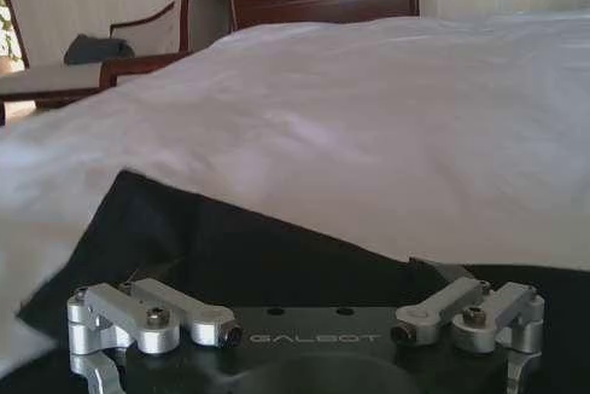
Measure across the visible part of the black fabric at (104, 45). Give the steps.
Physical size ≈ 45.0 cm
Edges: (66, 51), (126, 43)
Apparent size = √((126 − 66)² + (51 − 43)²) = 61 px
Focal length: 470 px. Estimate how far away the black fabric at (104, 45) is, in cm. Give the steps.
Depth = focal length × physical size / apparent size = 470 × 45.0 / 61 = 346.7 cm
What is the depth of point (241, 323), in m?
0.132
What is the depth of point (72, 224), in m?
0.312
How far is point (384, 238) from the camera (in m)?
0.274
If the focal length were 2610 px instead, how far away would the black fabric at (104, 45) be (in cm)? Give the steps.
Depth = focal length × physical size / apparent size = 2610 × 45.0 / 61 = 1925.4 cm
